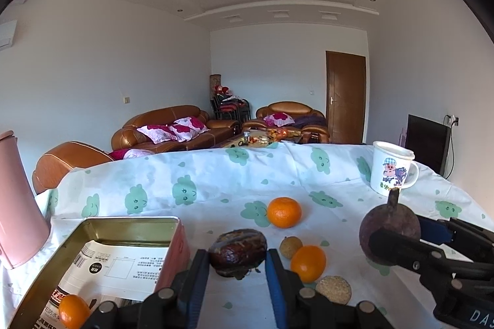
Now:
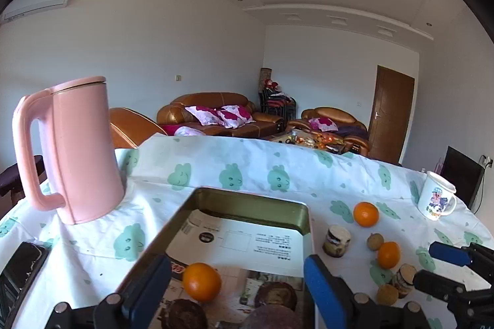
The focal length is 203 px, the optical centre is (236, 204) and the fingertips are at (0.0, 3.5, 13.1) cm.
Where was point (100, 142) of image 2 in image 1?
[18, 191]
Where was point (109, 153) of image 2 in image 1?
[26, 200]
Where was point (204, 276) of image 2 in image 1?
[71, 306]
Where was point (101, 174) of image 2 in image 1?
[23, 219]
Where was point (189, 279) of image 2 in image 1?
[60, 311]
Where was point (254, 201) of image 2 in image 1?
[137, 224]
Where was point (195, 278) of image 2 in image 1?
[63, 309]
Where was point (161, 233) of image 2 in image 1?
[43, 270]
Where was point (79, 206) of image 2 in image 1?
[12, 252]
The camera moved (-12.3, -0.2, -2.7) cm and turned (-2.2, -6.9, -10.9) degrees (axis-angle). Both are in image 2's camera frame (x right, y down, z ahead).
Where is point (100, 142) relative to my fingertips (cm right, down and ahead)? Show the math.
In image 1: (18, 191)
Lens distortion: too large to triangulate
Depth ≈ 24.0 cm
Right of the camera ≈ -20.1 cm
Down from the camera ≈ -9.1 cm
Offset = (right, down, depth) − fingertips = (-20.1, -9.1, 24.0) − (0.0, 3.5, 13.1) = (-20.1, -12.6, 10.9) cm
If I closed now, would that point be between the fingertips? no
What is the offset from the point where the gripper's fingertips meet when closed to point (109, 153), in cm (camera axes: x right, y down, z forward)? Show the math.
In image 1: (26, 200)
Lens distortion: too large to triangulate
Depth ≈ 26.6 cm
Right of the camera ≈ -20.1 cm
Down from the camera ≈ -7.9 cm
Offset = (right, down, depth) − fingertips = (-20.1, -7.9, 26.6) − (0.0, 3.5, 13.1) = (-20.1, -11.4, 13.5) cm
If I closed now, would that point be between the fingertips? no
